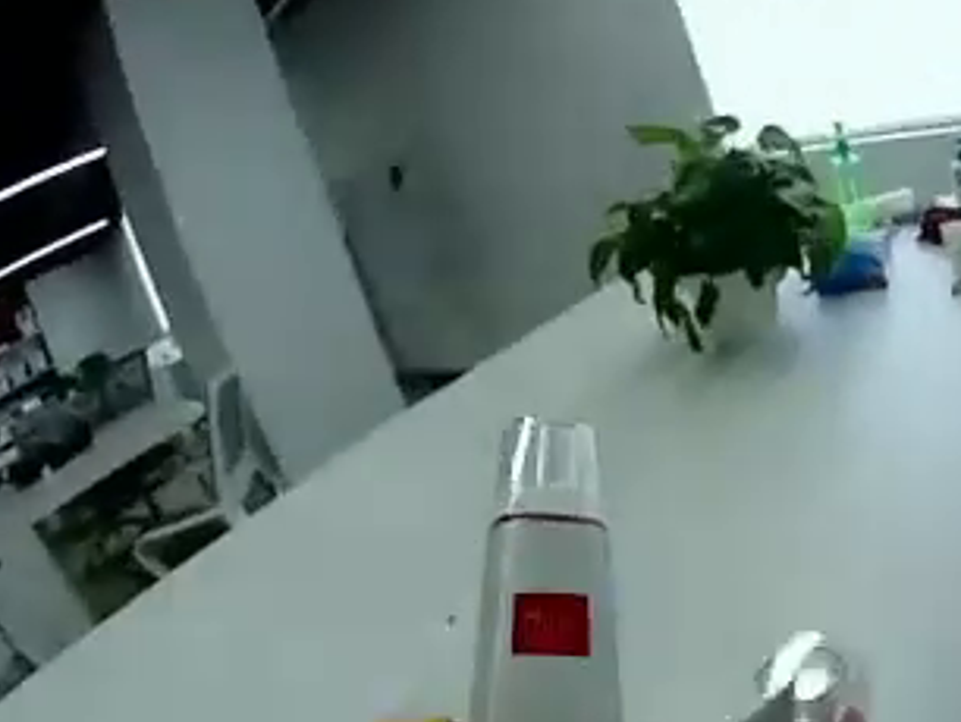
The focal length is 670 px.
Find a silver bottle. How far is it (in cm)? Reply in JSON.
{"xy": [544, 698], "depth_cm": 10.2}
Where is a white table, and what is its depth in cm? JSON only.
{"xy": [902, 463], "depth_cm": 58.9}
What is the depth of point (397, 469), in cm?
101.1
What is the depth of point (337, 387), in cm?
299.9
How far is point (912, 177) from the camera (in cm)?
191.6
